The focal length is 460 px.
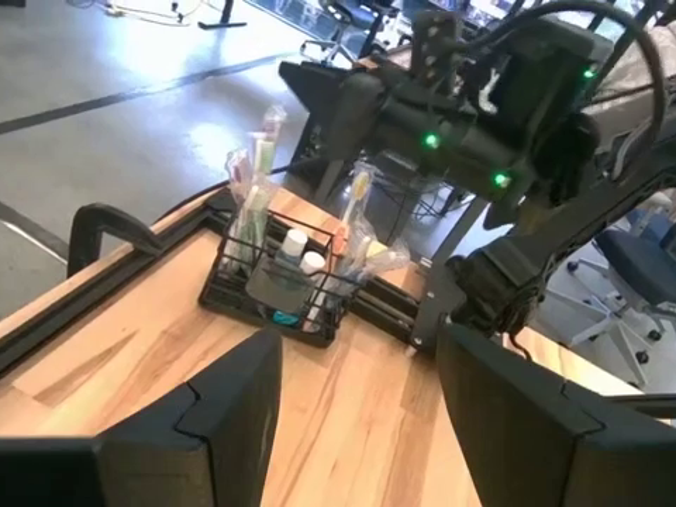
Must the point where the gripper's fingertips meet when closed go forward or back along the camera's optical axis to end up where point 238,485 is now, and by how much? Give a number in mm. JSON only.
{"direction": "back", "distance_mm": 41}

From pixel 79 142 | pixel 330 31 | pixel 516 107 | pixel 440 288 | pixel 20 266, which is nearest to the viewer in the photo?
pixel 516 107

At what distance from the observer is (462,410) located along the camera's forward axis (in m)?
0.092

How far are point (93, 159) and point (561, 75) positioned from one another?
211.1 centimetres

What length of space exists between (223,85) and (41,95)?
1280mm

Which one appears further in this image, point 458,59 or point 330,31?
point 330,31

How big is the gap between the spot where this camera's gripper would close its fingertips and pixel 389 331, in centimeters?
48.3

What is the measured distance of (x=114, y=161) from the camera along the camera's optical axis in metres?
2.037

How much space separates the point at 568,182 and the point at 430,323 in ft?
0.907

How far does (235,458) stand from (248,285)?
1.264 feet

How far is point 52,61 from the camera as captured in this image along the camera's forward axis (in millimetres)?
2503

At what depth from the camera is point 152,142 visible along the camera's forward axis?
7.501 ft

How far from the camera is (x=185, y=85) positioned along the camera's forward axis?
2.948 meters

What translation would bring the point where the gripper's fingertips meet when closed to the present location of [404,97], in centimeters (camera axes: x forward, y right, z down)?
(22.5, 4.2, -13.3)

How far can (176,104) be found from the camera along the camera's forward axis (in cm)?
269.8

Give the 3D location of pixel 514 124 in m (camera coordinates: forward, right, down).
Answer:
(0.323, 0.123, -0.090)

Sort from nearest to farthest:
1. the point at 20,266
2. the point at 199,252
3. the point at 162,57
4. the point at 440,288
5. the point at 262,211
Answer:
the point at 262,211, the point at 199,252, the point at 440,288, the point at 20,266, the point at 162,57

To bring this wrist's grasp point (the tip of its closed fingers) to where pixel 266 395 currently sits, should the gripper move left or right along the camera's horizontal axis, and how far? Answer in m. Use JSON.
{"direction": "left", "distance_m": 0.020}

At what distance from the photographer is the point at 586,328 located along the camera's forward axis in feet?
8.240

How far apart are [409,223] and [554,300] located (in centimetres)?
95.6

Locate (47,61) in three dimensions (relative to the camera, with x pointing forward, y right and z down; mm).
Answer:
(2481, -1625, -1073)

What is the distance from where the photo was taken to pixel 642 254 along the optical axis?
2.250 meters

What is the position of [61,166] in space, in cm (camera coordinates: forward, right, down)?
(186.3, -115.9, -36.2)

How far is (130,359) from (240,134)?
2517 mm

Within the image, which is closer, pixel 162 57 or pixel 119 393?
pixel 119 393

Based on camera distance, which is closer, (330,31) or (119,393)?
(119,393)

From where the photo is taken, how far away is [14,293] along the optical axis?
1332 mm
